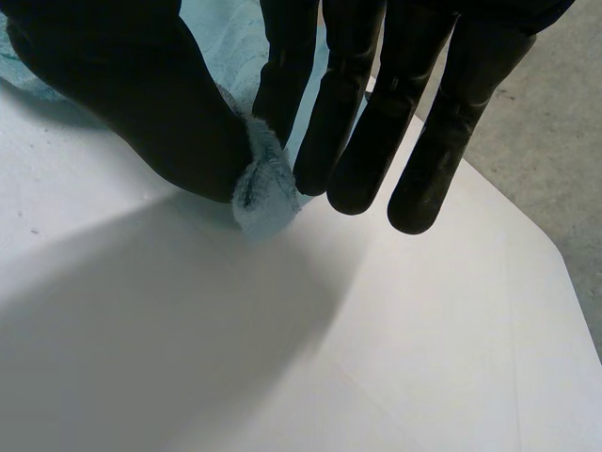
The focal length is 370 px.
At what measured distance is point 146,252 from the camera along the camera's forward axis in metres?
0.143

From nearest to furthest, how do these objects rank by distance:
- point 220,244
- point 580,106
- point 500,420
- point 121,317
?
point 121,317
point 220,244
point 500,420
point 580,106

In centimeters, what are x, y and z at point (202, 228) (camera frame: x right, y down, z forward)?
(-4.3, 0.2, 16.9)

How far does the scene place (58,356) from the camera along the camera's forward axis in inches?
4.13

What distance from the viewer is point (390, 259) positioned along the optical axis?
0.249 metres

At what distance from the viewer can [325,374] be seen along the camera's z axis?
0.512 ft

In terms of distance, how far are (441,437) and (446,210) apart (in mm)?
249

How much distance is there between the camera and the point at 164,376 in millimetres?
118

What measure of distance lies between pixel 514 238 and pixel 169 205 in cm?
44.4

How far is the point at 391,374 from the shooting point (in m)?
0.180

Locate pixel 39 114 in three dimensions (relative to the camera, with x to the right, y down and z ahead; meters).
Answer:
(-0.110, -0.046, 0.157)

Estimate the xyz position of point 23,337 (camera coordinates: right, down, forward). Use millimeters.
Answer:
(-77, 32, 103)

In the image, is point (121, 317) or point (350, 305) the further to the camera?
point (350, 305)

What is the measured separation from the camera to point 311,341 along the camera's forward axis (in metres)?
0.164

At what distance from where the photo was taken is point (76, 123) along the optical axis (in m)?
0.165

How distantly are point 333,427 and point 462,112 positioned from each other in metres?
0.121

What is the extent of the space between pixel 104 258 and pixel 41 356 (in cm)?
3.8

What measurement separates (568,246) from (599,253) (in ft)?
0.139

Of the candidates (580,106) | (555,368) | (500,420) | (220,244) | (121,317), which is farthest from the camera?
(580,106)

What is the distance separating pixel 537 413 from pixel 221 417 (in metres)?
0.222

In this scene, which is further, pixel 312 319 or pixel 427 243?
pixel 427 243

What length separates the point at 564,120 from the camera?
0.536 metres

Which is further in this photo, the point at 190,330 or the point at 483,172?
the point at 483,172
